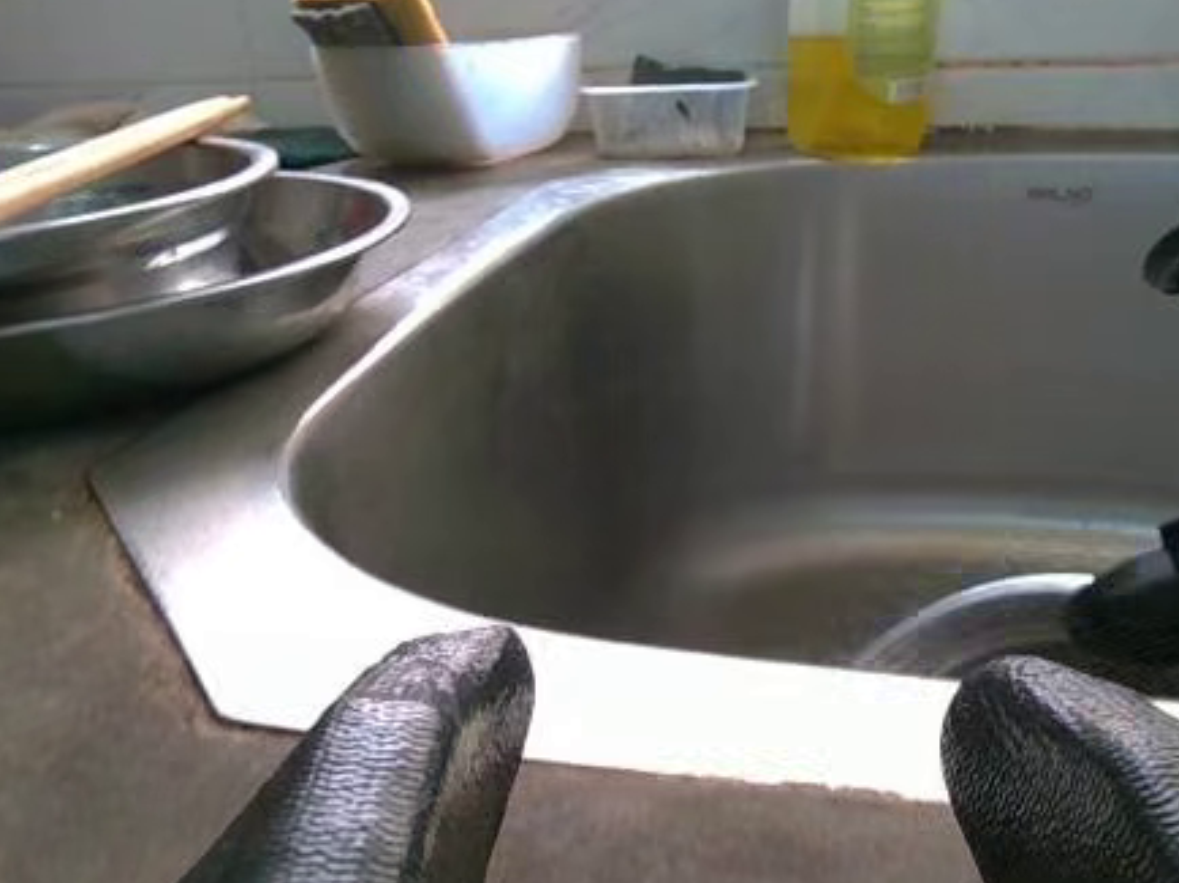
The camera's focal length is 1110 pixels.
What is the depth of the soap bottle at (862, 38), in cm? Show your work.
Physical size ≈ 6.6 cm
Endpoints: (792, 37), (933, 40)
Size in the image = sqrt((933 - 792)^2 + (40 - 37)^2) = 141 px
Depth = focal length * physical size / size in the image = 1110 * 6.6 / 141 = 52.0 cm
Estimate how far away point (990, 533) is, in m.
0.587
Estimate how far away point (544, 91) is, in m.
0.533
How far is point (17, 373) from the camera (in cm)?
22.4
